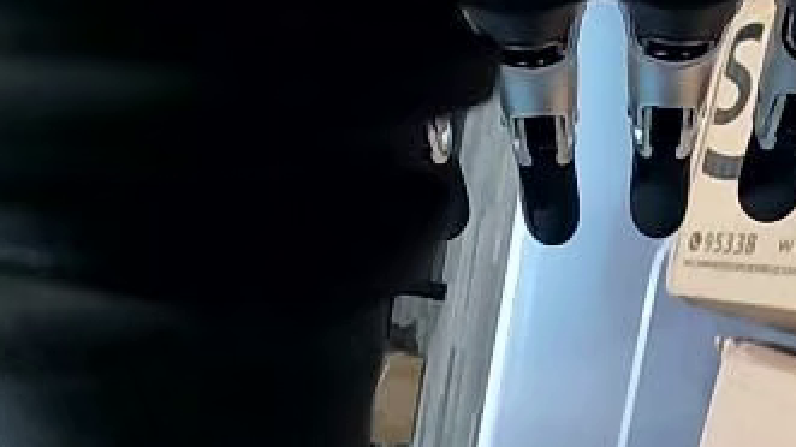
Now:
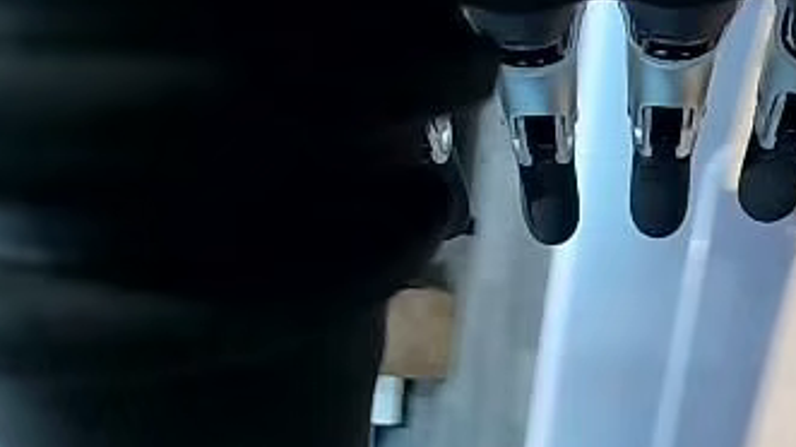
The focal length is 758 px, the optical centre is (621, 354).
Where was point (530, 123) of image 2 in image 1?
on the gripper
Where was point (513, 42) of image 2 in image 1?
on the gripper
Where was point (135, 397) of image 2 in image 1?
on the gripper
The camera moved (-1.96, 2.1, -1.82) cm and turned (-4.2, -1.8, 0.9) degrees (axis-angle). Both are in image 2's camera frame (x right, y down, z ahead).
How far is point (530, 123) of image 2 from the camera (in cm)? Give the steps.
In image 1: it moves with the camera, so can't triangulate
Depth by eye ~ 15.0 cm
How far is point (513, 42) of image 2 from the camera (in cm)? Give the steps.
In image 1: it moves with the camera, so can't triangulate
Depth by eye ~ 12.3 cm
